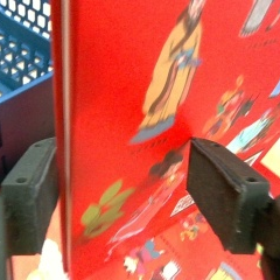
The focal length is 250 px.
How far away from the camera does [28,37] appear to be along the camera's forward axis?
0.714ft

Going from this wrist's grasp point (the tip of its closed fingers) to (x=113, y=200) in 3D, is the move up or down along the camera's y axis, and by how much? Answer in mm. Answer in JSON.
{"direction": "down", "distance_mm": 19}

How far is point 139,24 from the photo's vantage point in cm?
4.8

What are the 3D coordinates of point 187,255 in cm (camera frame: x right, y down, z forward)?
(3.3, 8.2, 18.6)

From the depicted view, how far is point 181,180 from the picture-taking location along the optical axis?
0.136 m

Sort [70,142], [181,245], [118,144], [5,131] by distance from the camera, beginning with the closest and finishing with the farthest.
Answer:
[70,142] < [118,144] < [5,131] < [181,245]

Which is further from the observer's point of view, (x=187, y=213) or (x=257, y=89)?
(x=187, y=213)

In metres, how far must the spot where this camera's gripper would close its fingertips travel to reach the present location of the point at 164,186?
0.026

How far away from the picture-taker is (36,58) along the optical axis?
0.755 ft

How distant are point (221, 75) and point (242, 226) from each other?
50 mm

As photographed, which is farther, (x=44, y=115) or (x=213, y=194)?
(x=44, y=115)

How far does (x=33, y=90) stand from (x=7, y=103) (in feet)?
0.073

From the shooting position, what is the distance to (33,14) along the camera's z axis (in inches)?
13.17

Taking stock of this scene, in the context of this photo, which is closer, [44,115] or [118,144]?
[118,144]

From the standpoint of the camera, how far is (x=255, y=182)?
2.76 inches

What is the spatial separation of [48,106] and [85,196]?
13.7cm

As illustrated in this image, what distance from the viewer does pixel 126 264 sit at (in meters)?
0.170

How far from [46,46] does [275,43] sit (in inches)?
7.28

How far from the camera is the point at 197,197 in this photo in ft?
0.303

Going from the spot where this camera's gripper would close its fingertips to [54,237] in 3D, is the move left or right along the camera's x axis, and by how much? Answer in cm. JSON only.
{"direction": "left", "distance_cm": 5.4}

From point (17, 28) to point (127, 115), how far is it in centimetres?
20.1

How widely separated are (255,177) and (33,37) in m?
0.217

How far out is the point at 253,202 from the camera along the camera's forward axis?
0.071m

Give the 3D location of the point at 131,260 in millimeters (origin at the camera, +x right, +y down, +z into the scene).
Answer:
(-6, 82, 172)

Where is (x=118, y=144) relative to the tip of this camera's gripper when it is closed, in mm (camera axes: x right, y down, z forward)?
(0, -5, -30)

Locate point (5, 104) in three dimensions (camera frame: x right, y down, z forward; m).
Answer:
(-0.084, -0.022, 0.147)

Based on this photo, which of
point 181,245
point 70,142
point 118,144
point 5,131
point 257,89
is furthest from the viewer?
point 181,245
